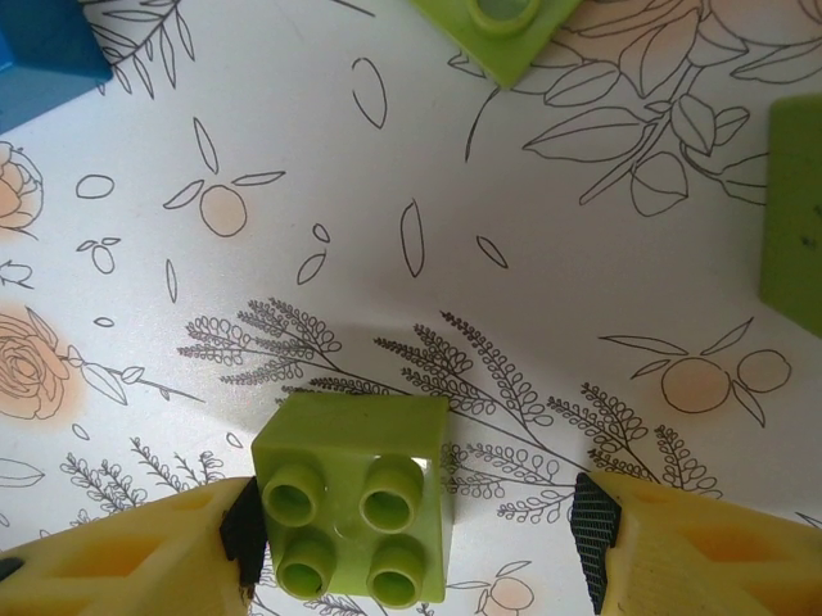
How far to the side of the end effector does the green brick near (791, 253) lie, in inches?
Answer:
right: 2
How far to the side of the end effector does the blue brick near (53, 60) lie, in inches?
Answer:
left: 2
What is the two-direction offset between the gripper axis and the square lime brick near (504, 32), in inches?
Answer:
right: 0, up: 3
Need depth of the green brick near (791, 253) from the camera. In inches, please. Just the number.
Answer:
3
